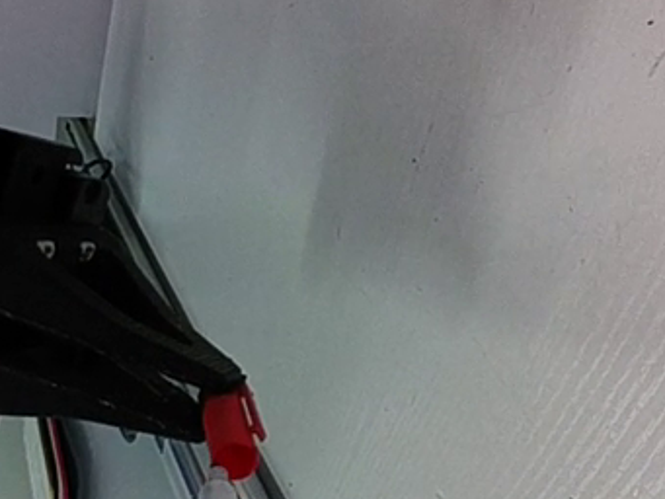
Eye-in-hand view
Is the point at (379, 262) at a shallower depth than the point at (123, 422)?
Nope.
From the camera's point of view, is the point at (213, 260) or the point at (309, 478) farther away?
The point at (213, 260).
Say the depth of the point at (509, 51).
~19.7 cm.
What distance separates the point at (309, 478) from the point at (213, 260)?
~15.1 cm.
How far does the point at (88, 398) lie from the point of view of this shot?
~16.5 cm.
